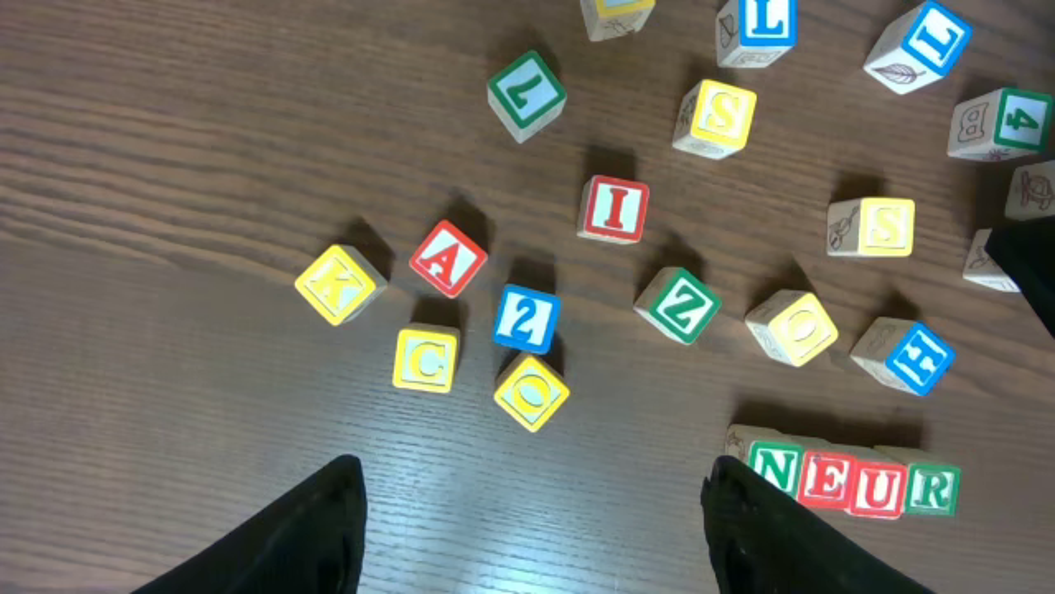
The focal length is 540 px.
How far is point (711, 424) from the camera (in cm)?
31.4
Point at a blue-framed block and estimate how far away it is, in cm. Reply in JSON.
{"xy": [518, 340], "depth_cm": 27.3}
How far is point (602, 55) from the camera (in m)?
0.298
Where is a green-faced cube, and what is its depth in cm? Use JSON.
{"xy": [525, 91], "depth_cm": 26.7}
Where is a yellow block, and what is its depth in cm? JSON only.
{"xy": [533, 393], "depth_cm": 27.6}
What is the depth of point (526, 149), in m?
0.298
